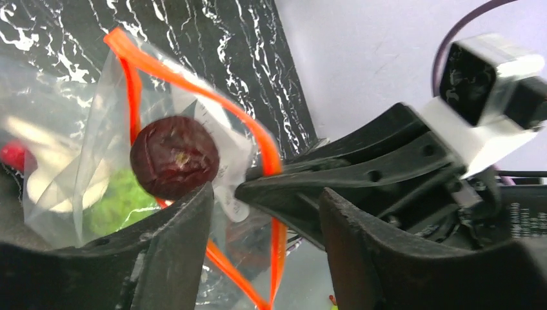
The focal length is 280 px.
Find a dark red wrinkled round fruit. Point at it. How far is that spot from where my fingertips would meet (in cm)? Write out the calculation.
Where the fingertips would meet: pixel (264, 193), depth ≈ 14.9 cm
Dark red wrinkled round fruit: pixel (175, 161), depth ≈ 15.2 cm
Ahead = object depth - fingertip depth = 15.2 - 14.9 = 0.3 cm
Right of the fingertips ≈ -4.9 cm
Down from the fingertips ≈ -1.7 cm
Total distance = √(ahead² + right² + down²) = √(0.3² + (-4.9)² + (-1.7)²) = 5.2 cm
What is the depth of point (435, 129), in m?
0.176
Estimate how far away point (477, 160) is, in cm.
15.8
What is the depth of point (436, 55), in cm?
56.5
